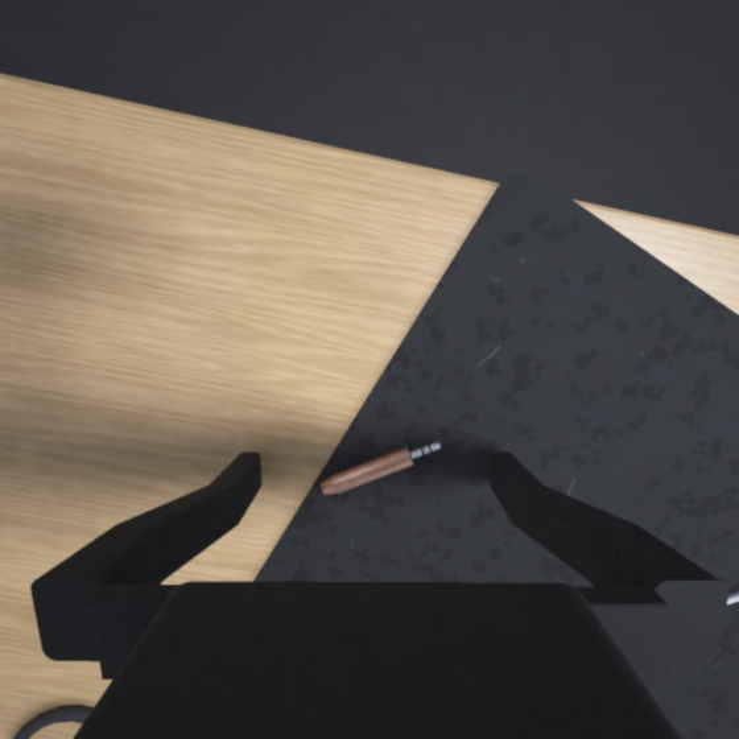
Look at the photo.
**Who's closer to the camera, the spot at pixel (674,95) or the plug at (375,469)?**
The plug at (375,469).

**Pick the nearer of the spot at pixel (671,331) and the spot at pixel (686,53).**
The spot at pixel (671,331).

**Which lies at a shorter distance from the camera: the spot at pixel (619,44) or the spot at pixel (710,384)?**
The spot at pixel (710,384).

